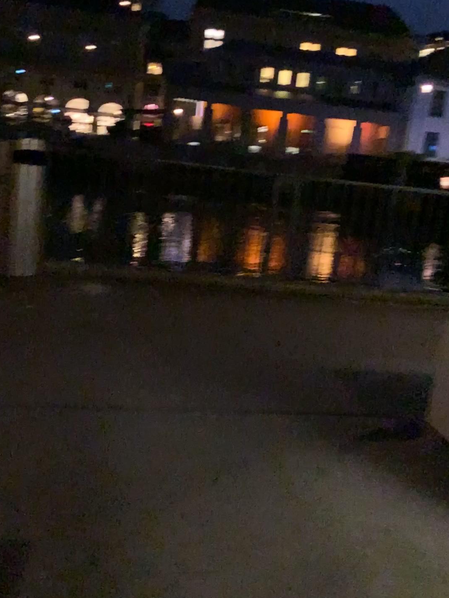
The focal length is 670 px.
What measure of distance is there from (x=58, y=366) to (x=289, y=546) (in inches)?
76.0

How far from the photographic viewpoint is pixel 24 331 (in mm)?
4341

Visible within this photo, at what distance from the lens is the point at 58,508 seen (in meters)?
2.43

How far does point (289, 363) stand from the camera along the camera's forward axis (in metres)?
4.26

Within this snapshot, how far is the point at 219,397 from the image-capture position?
141 inches

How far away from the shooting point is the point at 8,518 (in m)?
2.36

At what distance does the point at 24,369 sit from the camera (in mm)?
3687

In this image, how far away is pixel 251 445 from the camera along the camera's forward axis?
305 cm

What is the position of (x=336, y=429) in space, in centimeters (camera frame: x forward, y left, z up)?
(334, -56, -65)

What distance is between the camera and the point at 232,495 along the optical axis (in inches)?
102

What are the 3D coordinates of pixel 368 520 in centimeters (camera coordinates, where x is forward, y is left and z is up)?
(249, -54, -83)

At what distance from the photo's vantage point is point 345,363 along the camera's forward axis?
437 centimetres

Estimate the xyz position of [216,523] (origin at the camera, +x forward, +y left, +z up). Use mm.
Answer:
(2393, 28, -804)
